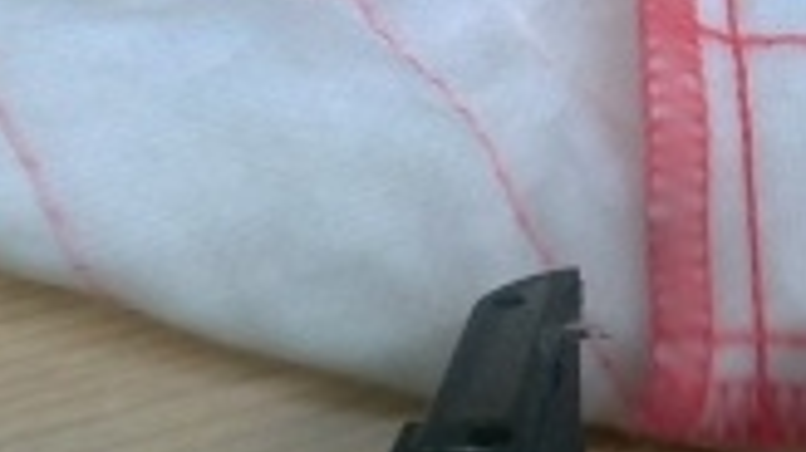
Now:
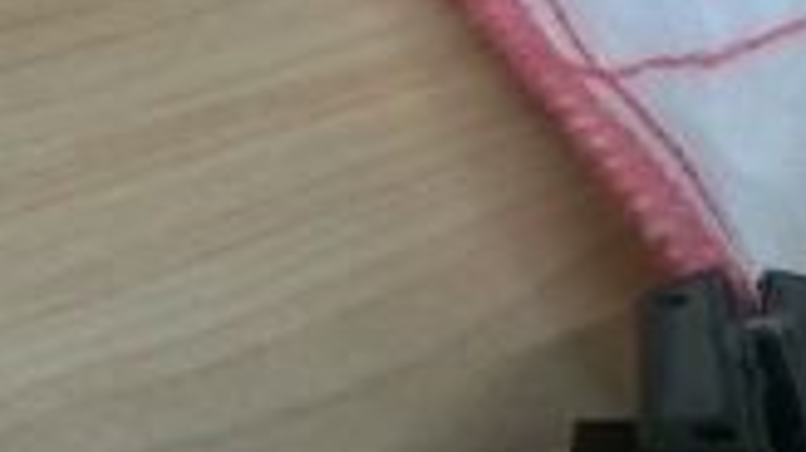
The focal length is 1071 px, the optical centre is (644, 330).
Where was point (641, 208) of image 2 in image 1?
moved
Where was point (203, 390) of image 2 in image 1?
out of view
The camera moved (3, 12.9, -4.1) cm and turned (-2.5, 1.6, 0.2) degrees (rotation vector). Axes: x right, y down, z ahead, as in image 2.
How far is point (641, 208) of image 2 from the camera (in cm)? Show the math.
Same point in image 1: it moved, so can't triangulate
Depth ~ 10.9 cm
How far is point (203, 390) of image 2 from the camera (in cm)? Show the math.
Same point in image 1: out of view, so can't triangulate
Depth ~ 10.6 cm
